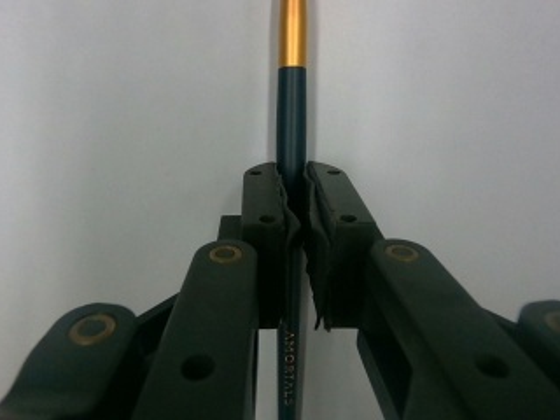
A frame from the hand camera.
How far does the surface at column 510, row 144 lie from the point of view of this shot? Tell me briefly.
The surface at column 510, row 144 sits 0.111 metres from the camera.
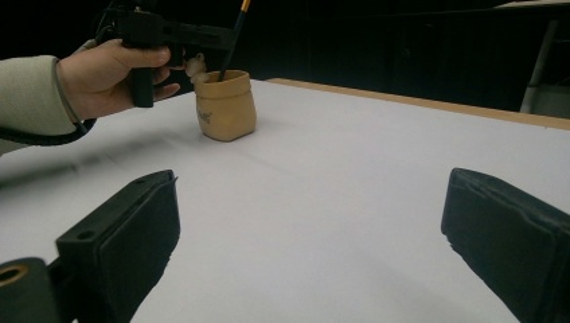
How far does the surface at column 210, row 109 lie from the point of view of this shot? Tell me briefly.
The surface at column 210, row 109 sits 0.366 metres from the camera.
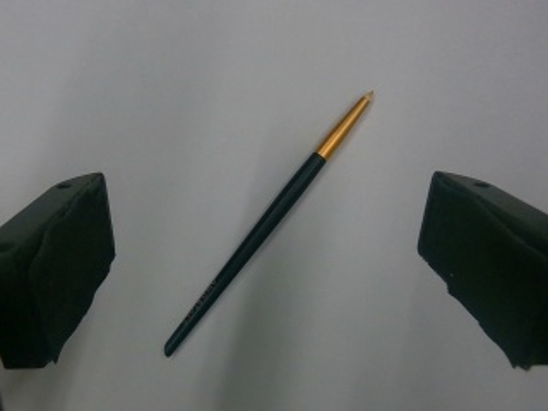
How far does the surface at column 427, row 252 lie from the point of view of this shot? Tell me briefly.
The surface at column 427, row 252 sits 0.098 metres from the camera.
